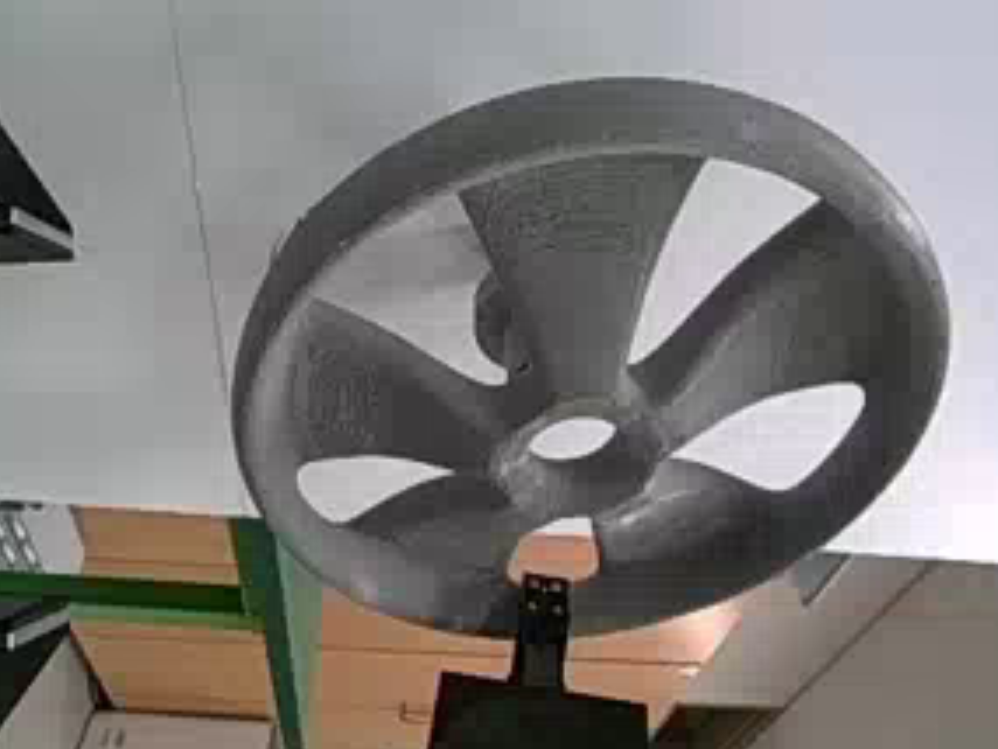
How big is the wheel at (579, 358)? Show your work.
Real size ~ 26.8 cm
Edge pixels: (239, 358), (943, 358)
Size in the image = 943 - 239 = 704 px
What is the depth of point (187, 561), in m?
1.62
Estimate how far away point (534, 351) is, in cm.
30.1
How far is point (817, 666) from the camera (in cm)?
242.7
